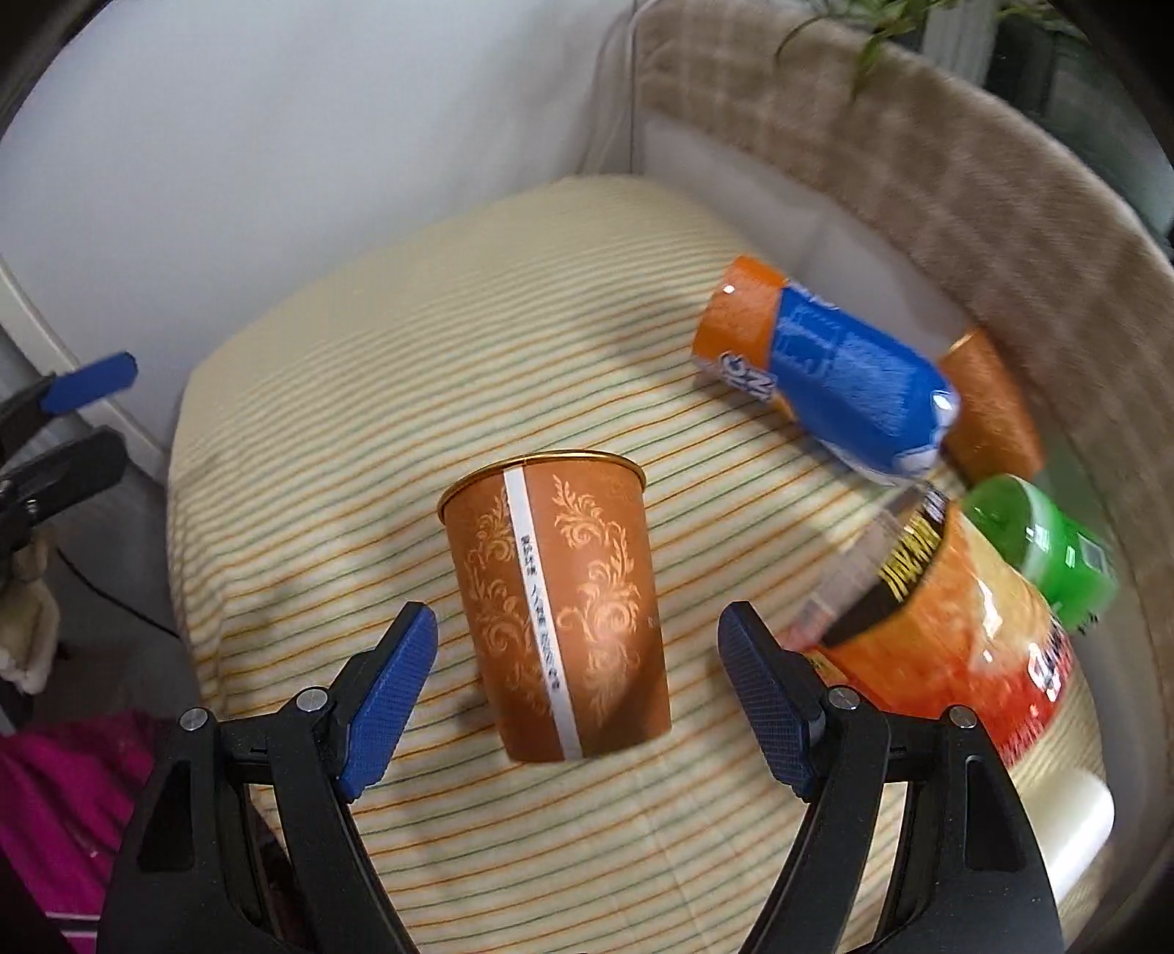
Teleop here, how wide is the cup so I can set the jaws?
1) 28 millimeters
2) 55 millimeters
2
Which of the two, the cup or the striped bench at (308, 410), is further from the camera?
1) the striped bench
2) the cup
1
